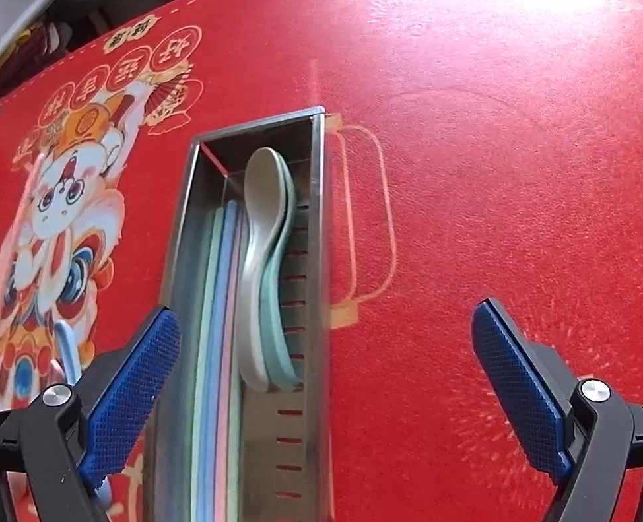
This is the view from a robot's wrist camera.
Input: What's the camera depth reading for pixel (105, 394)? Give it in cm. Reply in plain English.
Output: Relative to the camera, pixel (105, 394) sits at a depth of 8.1 centimeters.
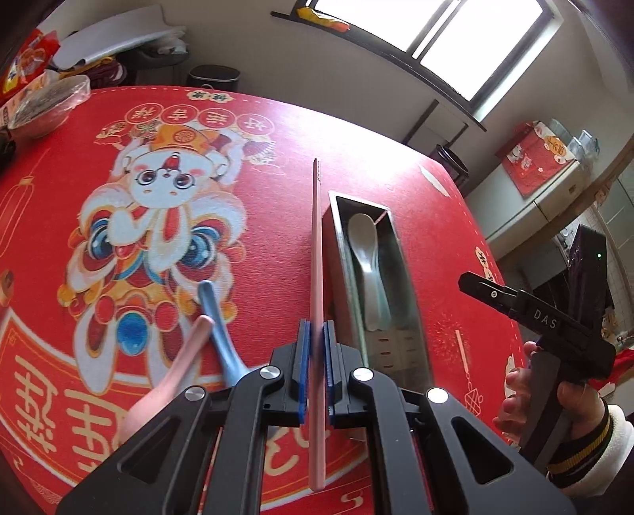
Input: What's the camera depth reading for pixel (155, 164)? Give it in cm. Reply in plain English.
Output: Relative to the camera, pixel (155, 164) sits at a depth of 25.5 centimeters.
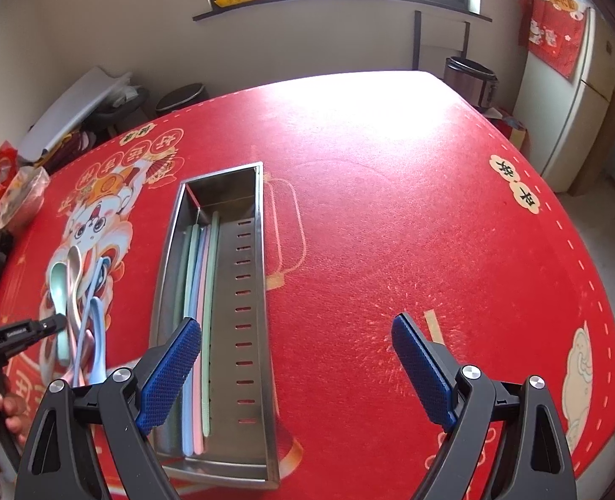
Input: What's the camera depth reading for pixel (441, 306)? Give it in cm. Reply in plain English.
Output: Relative to the camera, pixel (441, 306) sits at a depth of 20.0 centimeters.
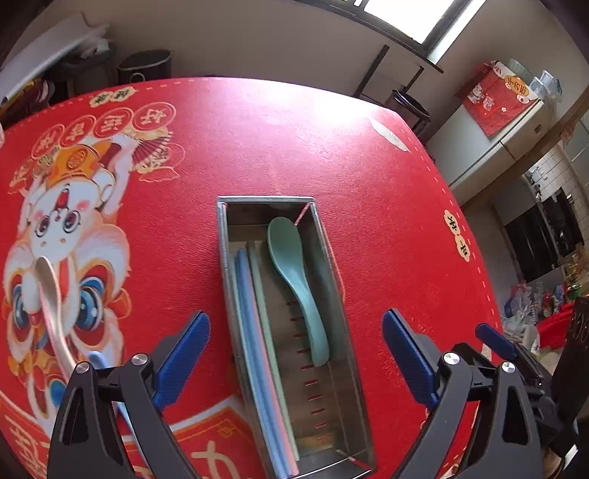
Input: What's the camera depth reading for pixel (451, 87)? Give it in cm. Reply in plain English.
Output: Relative to the camera, pixel (451, 87) sits at a depth of 115.2 centimeters.
